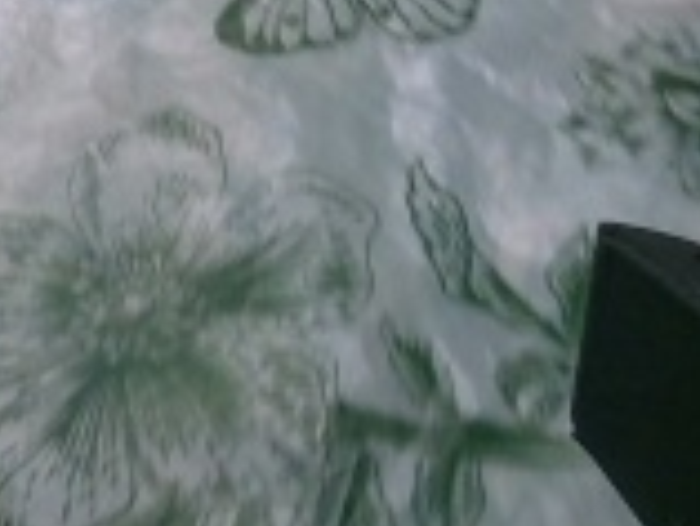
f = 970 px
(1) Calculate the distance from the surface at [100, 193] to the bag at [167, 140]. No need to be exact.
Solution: 17 millimeters.
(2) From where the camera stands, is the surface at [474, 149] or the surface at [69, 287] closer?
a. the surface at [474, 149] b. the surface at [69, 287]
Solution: b
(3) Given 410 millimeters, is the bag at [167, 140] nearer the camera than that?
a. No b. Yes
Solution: b
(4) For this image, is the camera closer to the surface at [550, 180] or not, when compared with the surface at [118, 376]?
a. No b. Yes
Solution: a
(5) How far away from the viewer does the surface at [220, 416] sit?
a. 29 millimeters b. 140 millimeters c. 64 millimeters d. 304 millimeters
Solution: b
